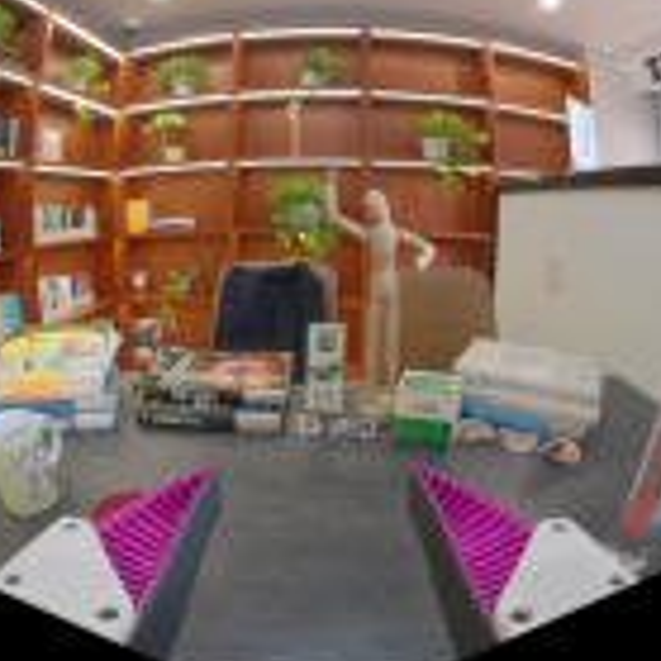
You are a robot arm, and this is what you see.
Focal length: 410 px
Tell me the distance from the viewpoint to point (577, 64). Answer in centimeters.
195.4
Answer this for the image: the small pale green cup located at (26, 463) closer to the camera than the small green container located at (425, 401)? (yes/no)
Yes
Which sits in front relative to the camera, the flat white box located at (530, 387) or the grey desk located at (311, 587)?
grey desk
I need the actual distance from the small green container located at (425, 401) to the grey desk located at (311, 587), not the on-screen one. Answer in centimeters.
28.5
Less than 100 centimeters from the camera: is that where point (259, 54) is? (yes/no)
No
